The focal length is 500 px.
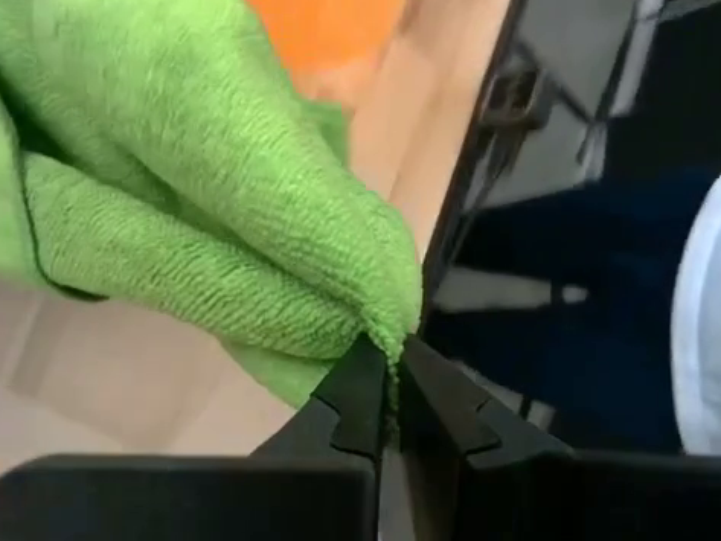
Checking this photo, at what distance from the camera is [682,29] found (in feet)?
6.170

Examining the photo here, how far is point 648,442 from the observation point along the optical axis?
610 millimetres

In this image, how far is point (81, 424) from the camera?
9.70 inches

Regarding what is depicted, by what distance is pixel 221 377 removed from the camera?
29.2cm

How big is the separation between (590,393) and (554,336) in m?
0.097

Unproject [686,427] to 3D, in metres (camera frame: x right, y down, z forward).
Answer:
(0.381, 0.184, 0.582)

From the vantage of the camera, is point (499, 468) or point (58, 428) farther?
point (58, 428)

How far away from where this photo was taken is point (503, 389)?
2.600 feet

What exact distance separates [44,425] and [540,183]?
174.7 centimetres

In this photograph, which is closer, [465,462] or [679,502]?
[679,502]

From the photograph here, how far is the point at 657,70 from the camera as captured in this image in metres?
1.882

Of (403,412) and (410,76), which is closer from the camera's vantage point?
(403,412)

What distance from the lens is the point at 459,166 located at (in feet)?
1.328

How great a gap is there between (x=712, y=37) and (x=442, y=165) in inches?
77.70

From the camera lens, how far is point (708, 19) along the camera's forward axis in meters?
1.821

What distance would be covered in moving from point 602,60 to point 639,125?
0.996 ft

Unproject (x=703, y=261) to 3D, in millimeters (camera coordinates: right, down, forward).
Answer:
(401, -11, 585)

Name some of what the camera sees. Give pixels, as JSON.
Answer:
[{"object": "lime green microfiber towel", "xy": [159, 194]}]
